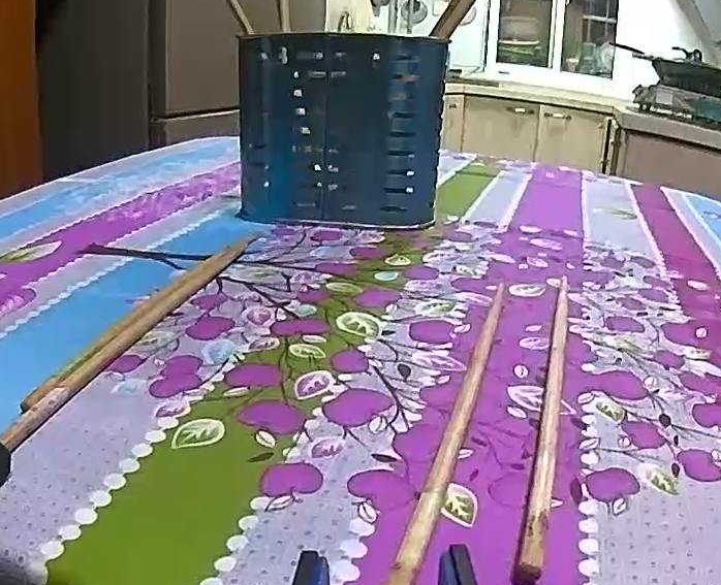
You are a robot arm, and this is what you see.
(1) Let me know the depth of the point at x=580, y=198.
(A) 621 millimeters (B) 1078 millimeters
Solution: (A) 621 millimeters
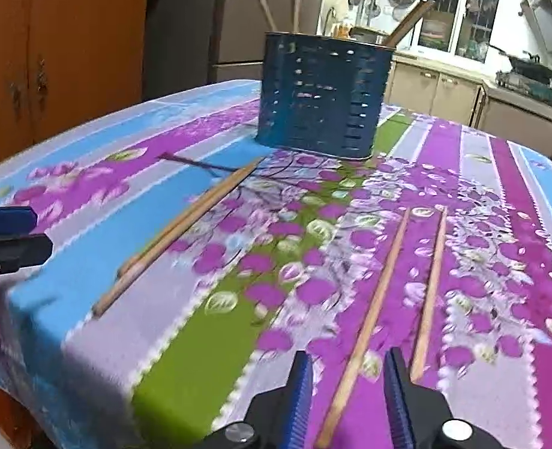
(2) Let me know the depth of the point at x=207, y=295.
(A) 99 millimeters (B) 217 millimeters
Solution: (B) 217 millimeters
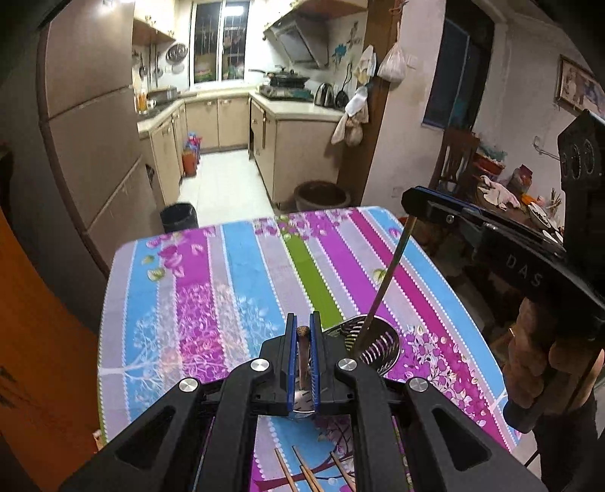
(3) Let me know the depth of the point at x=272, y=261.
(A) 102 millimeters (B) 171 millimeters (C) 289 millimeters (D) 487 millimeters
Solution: (D) 487 millimeters
